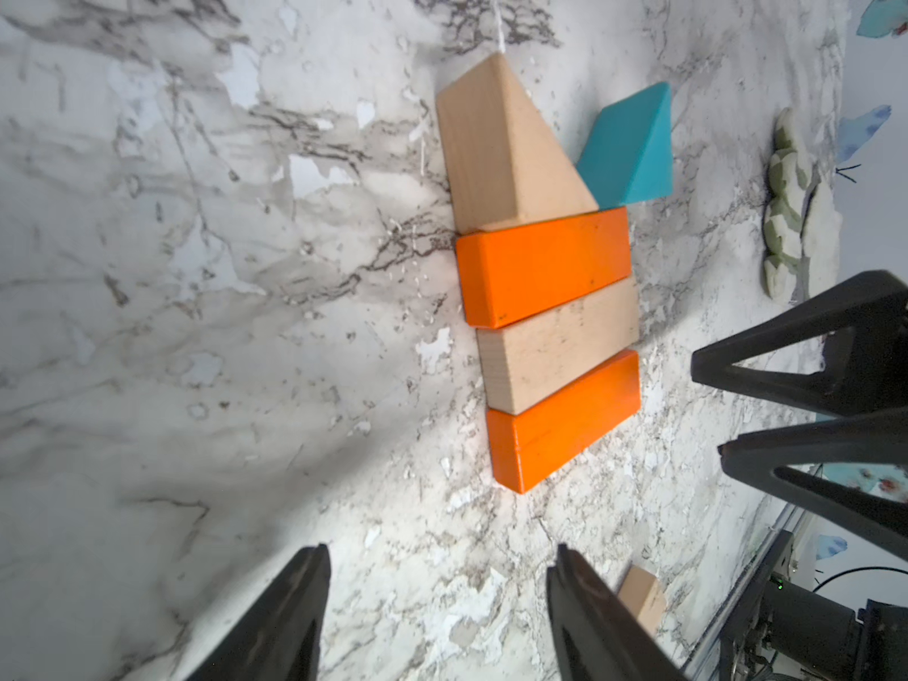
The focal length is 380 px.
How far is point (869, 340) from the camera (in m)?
0.147
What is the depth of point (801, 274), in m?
0.365
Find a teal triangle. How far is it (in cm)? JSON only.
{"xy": [630, 146], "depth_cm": 14.4}
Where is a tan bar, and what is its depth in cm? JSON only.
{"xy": [556, 349], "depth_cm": 14.4}
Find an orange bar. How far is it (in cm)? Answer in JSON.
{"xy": [541, 265], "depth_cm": 13.4}
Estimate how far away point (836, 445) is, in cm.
12.9
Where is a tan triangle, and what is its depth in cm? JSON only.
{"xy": [497, 146], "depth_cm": 10.6}
